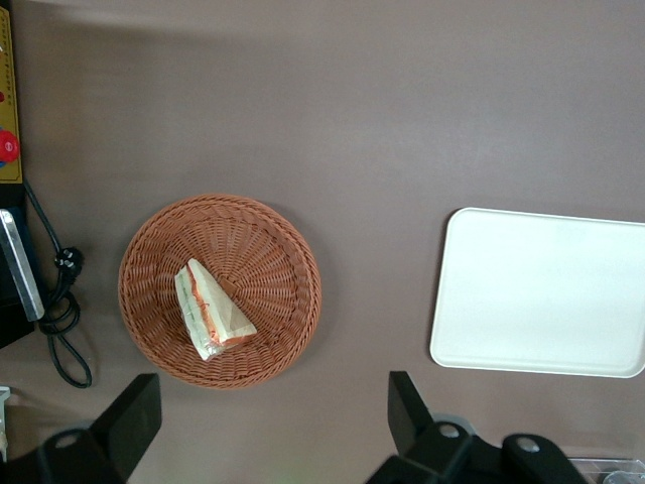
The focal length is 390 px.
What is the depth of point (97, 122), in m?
0.57
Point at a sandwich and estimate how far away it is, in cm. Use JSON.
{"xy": [210, 312], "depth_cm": 52.4}
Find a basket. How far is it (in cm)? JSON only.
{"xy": [273, 243], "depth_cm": 59.3}
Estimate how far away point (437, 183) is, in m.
0.60
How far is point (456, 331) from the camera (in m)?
0.65
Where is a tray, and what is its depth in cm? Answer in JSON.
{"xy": [544, 292], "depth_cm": 64.0}
